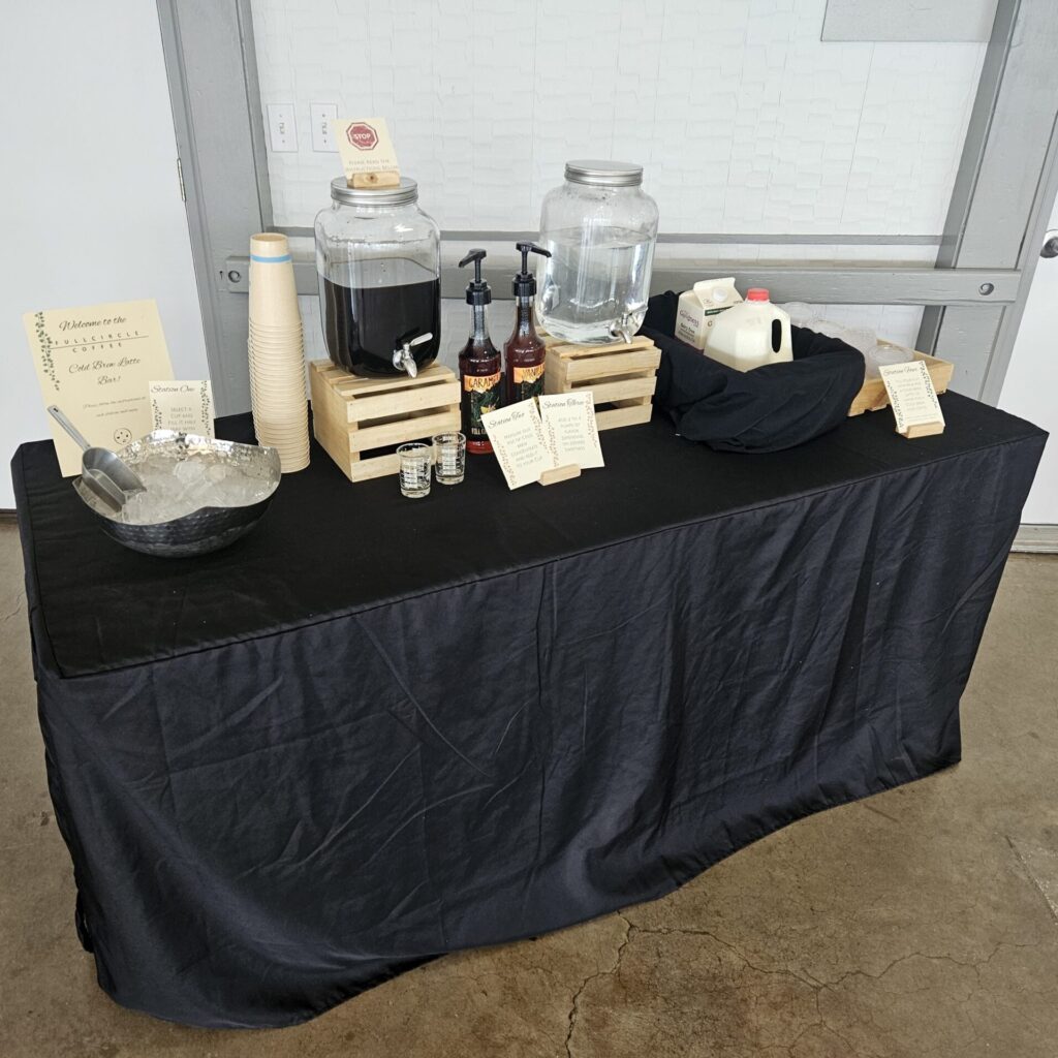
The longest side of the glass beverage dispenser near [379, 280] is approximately 1.0ft.
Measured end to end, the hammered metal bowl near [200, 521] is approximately 0.9ft.
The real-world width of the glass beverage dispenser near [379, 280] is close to 0.6ft.
